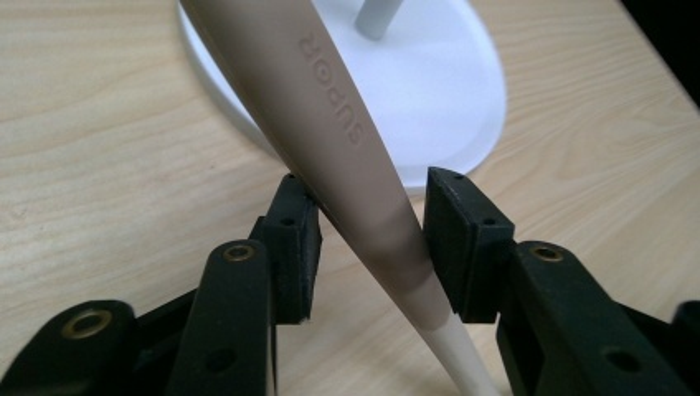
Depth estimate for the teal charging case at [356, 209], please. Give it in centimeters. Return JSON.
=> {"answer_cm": null}
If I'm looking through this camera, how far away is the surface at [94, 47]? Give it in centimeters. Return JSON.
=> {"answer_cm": 15.6}
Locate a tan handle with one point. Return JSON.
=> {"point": [331, 106]}
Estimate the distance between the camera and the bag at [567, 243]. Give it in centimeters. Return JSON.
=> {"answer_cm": null}
